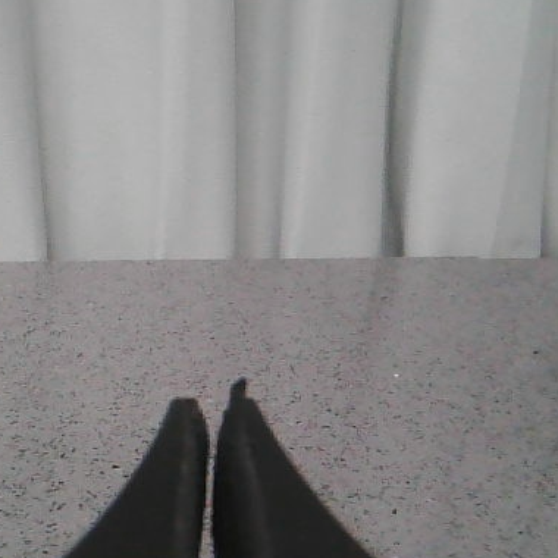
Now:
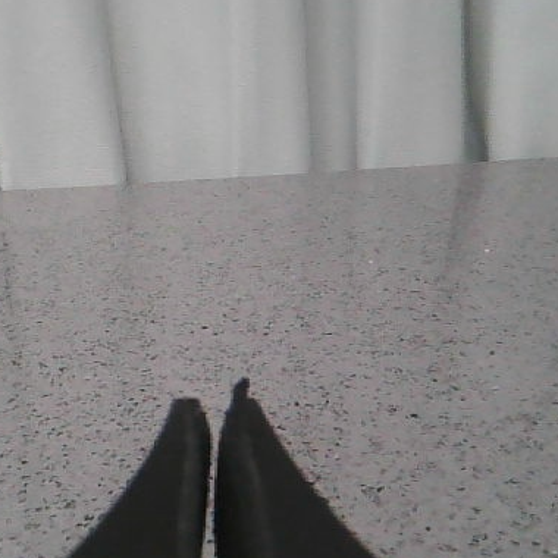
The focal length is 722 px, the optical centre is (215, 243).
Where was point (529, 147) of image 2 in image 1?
[442, 245]
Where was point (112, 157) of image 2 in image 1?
[34, 233]
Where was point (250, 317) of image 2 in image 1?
hidden
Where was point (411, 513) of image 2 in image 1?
out of view
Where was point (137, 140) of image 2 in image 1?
[61, 214]
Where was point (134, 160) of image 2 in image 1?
[57, 234]
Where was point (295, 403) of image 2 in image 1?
out of view
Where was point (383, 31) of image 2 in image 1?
[311, 130]
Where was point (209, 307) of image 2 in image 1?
[120, 436]
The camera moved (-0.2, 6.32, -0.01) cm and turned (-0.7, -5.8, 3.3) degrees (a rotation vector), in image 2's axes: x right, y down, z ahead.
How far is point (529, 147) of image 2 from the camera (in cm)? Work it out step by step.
Match in image 1: (442, 245)
Lens distortion: small
Without the rotation = (442, 245) rotated by (0.7, 5.8, -3.3) degrees = (525, 220)
Disparity in y = 220 - 147 = 73 px
Pixels from centre = 220 - 243 = -23 px
Depth = (focal length × move down - pixels from centre × move ahead) / disparity = (722 × 6.32 - (-23) × (-0.01)) / 73 = (4563.04 - 0.23) / 73 = 4562.81 / 73 = 62.5 cm
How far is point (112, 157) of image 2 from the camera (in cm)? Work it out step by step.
Match in image 1: (34, 233)
Lens distortion: small
Without the rotation = (34, 233) rotated by (0.7, 5.8, -3.3) degrees = (109, 233)
Disparity in y = 233 - 157 = 76 px
Pixels from centre = 233 - 243 = -10 px
Depth = (focal length × move down - pixels from centre × move ahead) / disparity = (722 × 6.32 - (-10) × (-0.01)) / 76 = (4563.04 - 0.1) / 76 = 4562.94 / 76 = 60.0 cm
